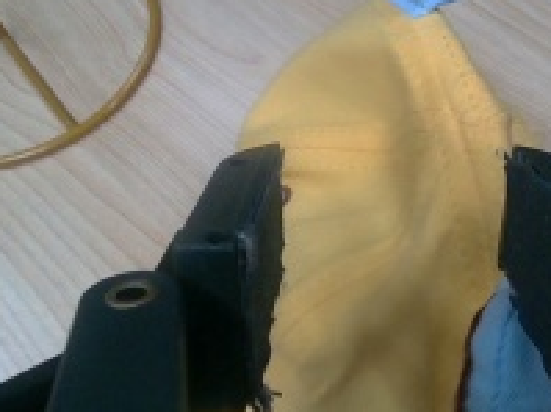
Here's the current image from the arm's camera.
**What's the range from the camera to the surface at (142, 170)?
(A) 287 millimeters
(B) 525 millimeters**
(A) 287 millimeters

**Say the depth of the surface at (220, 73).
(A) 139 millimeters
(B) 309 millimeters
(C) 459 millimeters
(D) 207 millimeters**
(B) 309 millimeters

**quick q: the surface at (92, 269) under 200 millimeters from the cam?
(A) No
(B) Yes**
(A) No

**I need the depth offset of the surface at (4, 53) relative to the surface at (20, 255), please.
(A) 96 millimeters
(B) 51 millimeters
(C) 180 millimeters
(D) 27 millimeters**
(B) 51 millimeters

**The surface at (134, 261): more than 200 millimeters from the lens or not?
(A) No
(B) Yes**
(B) Yes

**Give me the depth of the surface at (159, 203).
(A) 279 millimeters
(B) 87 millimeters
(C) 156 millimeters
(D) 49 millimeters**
(A) 279 millimeters

